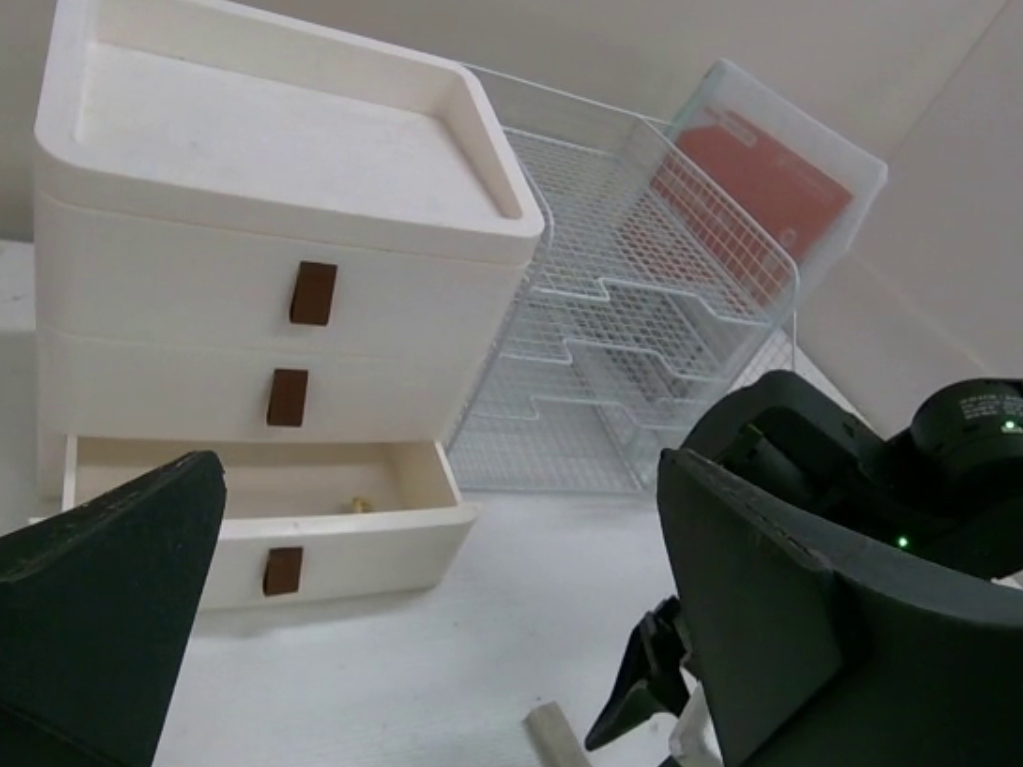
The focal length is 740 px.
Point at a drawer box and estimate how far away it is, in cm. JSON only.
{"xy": [113, 389], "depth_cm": 41.1}
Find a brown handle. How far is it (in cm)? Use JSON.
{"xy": [318, 276], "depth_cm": 39.3}
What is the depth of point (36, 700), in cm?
8.4
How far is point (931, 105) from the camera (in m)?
0.899
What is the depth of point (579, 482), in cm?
67.6
